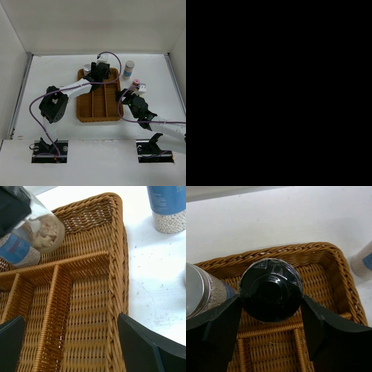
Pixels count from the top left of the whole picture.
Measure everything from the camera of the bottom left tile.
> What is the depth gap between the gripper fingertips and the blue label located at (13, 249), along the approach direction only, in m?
0.208
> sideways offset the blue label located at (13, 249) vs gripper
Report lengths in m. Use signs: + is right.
-0.110
